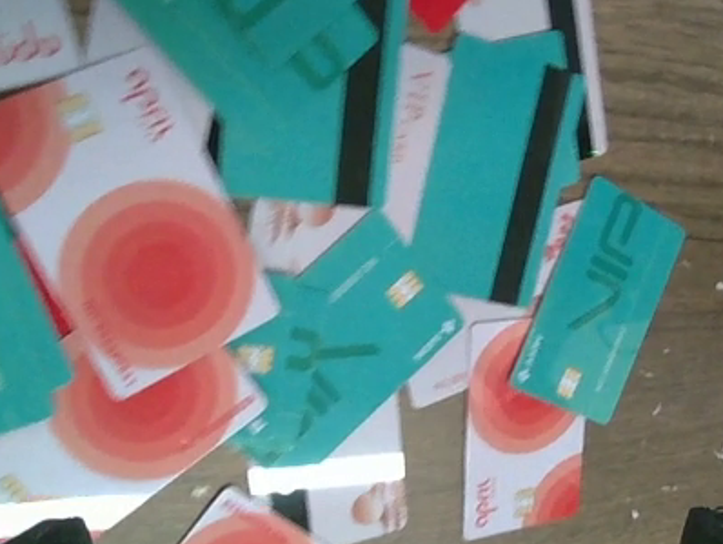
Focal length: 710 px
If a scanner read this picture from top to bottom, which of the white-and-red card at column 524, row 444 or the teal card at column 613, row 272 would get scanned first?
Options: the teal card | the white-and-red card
the teal card
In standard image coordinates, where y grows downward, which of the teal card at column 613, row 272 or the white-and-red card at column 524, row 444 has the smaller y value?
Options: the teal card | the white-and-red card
the teal card
